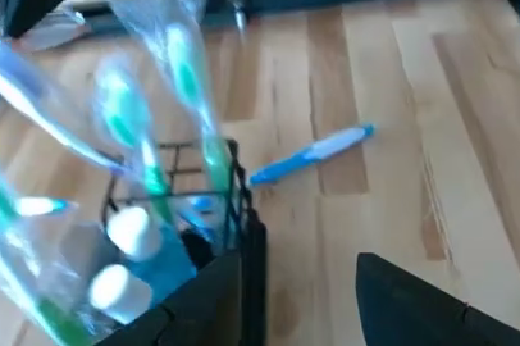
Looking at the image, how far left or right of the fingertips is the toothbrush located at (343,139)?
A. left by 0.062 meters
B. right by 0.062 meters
B
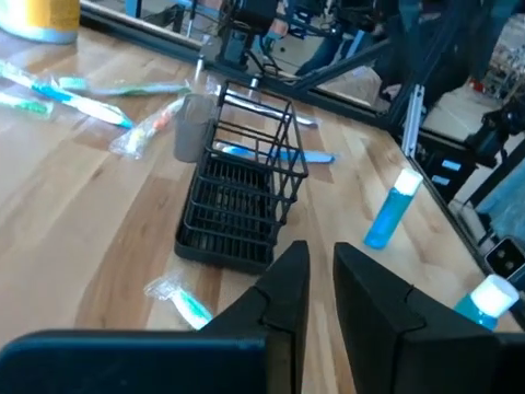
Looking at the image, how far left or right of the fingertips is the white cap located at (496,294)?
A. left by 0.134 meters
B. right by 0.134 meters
B
